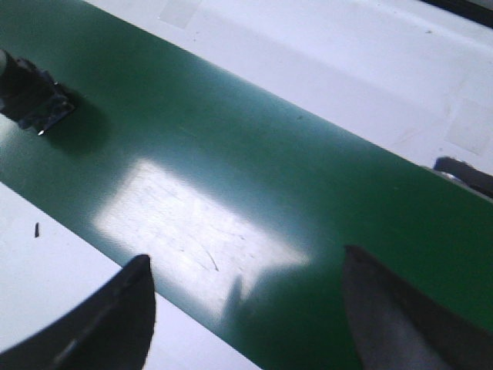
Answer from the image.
In the wrist camera image, what side-to-side and up-down translation aligns the tool tip with the button at (27, 95)? I need it in millimeters. Answer in a sentence.

To aim the arm at the button at (27, 95), jog it 144 mm left and 33 mm up.

What advance is still needed to bring the fingertips level with the button at (27, 95)? I need it in millimeters. Answer in a sentence.

Counting only the direction the gripper points, the button at (27, 95) is ahead of the jaw tips by 151 mm.

